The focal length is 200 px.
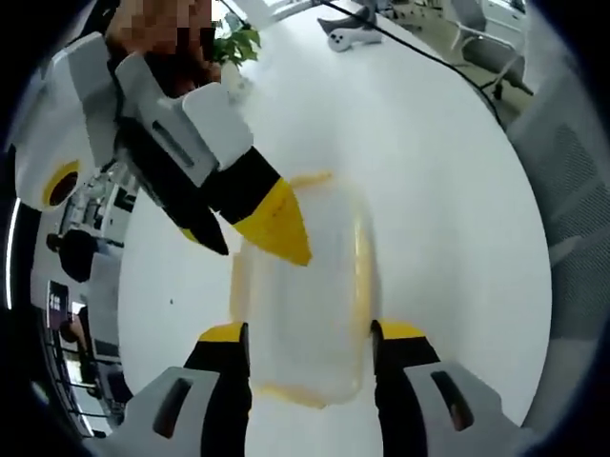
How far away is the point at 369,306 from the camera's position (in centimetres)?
17.9

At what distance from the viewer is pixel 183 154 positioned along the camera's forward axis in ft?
0.207

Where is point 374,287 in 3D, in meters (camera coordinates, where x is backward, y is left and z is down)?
(-0.183, -0.061, 0.056)

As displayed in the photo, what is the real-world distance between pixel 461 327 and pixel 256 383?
242 mm

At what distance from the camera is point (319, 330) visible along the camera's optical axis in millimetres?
191

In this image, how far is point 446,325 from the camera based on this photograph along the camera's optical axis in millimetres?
141

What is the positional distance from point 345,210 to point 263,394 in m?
0.252

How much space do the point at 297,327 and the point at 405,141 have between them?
252mm

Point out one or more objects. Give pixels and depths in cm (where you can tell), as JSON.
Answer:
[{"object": "clear container", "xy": [303, 286]}, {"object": "white table", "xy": [448, 171], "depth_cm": 18.1}]

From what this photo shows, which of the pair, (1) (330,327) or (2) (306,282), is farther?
(2) (306,282)

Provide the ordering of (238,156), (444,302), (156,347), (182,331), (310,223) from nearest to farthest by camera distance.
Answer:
(238,156) → (444,302) → (310,223) → (182,331) → (156,347)

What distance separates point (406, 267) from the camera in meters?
0.176

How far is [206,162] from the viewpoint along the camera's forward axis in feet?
0.213

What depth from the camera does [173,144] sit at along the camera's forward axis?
6.0cm

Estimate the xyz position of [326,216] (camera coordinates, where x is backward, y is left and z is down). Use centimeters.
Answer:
(-22.9, -1.8, -1.4)

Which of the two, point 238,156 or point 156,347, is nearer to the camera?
point 238,156

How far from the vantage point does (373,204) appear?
21.0 centimetres

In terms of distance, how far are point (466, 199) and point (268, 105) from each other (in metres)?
0.402
